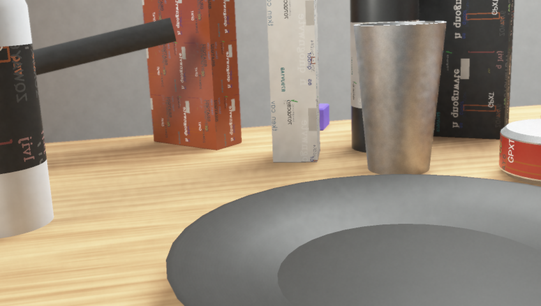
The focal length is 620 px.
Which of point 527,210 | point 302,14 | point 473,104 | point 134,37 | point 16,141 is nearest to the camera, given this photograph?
point 527,210

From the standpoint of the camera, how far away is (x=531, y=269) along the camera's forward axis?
0.980ft

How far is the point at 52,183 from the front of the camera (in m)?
0.50

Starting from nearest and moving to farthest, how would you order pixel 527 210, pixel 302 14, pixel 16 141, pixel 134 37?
pixel 527 210 < pixel 16 141 < pixel 302 14 < pixel 134 37

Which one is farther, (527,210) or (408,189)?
(408,189)

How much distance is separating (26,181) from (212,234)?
0.14 m

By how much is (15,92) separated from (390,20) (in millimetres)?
306

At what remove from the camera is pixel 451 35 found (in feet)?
1.93

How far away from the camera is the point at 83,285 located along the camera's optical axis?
1.018ft

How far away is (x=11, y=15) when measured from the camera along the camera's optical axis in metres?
0.37

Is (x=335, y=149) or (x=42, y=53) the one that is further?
(x=335, y=149)

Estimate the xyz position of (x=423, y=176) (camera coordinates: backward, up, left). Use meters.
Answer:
(-0.405, -0.016, -0.100)

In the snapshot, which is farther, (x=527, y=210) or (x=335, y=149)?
(x=335, y=149)

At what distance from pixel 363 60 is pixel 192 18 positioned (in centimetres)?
18.7

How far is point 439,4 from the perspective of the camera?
1.921 ft

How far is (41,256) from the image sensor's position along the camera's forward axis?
35.0 centimetres

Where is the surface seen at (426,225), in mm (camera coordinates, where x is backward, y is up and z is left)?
(-363, -42, -91)

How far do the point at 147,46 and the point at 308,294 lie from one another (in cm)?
34.0

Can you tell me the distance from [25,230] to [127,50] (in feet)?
0.71

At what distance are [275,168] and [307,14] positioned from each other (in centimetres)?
12.9

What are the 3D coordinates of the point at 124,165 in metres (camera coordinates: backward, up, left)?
(-0.552, -0.011, 0.129)

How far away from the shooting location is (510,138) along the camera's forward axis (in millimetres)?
456

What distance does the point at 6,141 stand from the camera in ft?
1.22
